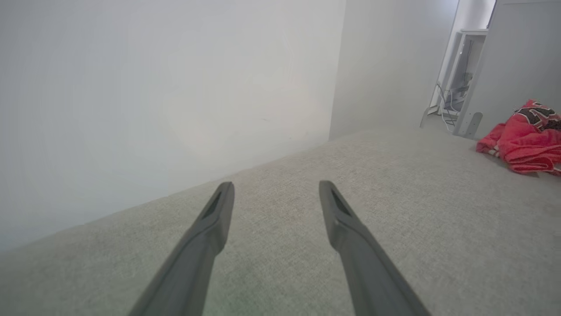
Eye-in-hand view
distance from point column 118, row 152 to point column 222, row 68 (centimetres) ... 23.0
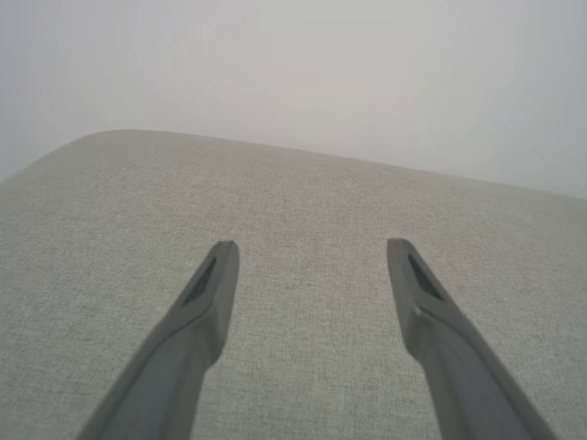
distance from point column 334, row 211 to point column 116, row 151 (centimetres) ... 28.4
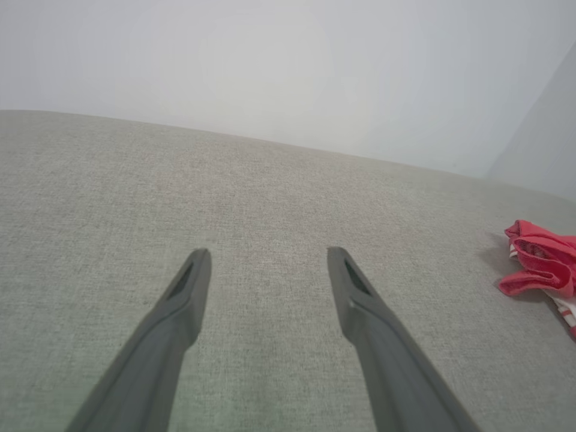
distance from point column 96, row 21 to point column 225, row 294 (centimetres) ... 53.2
